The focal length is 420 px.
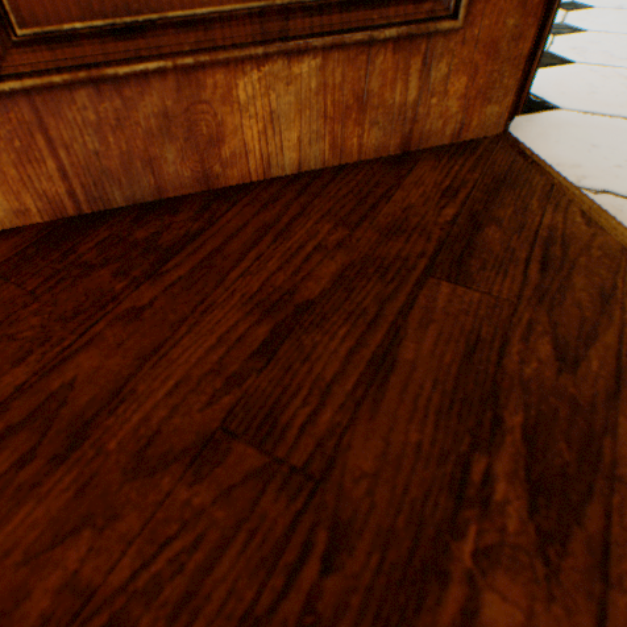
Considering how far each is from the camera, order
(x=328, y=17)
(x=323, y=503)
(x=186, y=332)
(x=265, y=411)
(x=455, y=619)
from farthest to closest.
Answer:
1. (x=328, y=17)
2. (x=186, y=332)
3. (x=265, y=411)
4. (x=323, y=503)
5. (x=455, y=619)

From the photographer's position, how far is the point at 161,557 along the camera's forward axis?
1.37 ft

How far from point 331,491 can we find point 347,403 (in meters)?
0.11

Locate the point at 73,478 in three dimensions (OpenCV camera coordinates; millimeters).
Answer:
(-277, 190, 468)

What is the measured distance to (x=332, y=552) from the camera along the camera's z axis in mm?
426

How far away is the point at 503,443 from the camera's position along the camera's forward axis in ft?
1.67

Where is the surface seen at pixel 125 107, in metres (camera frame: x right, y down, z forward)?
(-0.34, -0.37, 0.73)

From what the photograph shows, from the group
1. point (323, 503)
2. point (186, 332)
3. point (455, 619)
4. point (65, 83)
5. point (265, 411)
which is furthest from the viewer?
point (65, 83)

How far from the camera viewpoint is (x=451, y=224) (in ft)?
2.66

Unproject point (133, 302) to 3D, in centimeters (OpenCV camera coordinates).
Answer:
(-29, -2, 66)

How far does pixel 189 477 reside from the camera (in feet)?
1.55

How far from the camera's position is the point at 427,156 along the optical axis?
3.27 feet

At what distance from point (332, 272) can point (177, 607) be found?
501 mm

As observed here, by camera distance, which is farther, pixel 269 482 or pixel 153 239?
pixel 153 239

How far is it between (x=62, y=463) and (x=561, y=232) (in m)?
0.87

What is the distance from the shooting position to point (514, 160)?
38.6 inches

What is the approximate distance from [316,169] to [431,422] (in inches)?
25.4

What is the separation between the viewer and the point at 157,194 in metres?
0.86

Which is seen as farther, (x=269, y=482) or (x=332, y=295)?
(x=332, y=295)

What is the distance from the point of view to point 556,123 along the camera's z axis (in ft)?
3.64

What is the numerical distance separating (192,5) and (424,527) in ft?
2.66

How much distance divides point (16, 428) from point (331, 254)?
0.53 m
